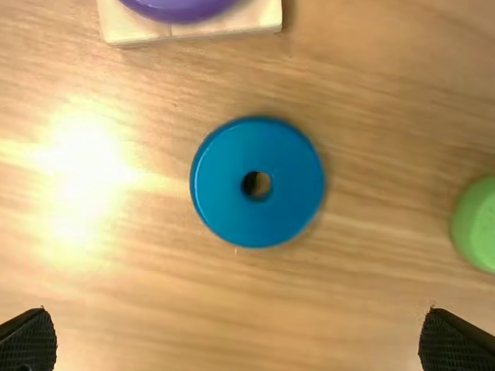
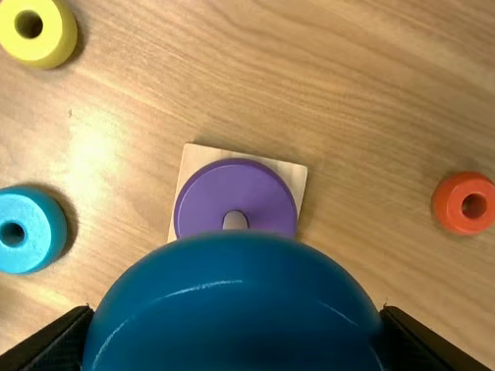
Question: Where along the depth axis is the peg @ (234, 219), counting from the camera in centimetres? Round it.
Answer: 23 cm

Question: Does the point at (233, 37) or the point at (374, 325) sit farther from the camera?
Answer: the point at (233, 37)

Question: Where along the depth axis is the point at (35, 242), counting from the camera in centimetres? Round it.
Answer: 25 cm

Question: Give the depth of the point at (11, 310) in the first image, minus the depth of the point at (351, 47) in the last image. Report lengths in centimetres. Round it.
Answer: -4 cm

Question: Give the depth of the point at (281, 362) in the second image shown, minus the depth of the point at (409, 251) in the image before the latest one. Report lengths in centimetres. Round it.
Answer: -14 cm

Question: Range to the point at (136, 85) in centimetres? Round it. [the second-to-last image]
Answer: 20 cm

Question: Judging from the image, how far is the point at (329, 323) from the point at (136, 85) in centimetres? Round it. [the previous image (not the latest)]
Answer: 17 cm

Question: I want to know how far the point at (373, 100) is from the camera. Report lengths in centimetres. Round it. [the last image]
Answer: 27 cm

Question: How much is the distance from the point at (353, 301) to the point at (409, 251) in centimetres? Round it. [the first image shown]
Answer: 4 cm

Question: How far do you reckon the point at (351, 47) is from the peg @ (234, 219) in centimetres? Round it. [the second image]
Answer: 14 cm

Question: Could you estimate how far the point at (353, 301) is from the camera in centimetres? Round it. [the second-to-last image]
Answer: 22 cm

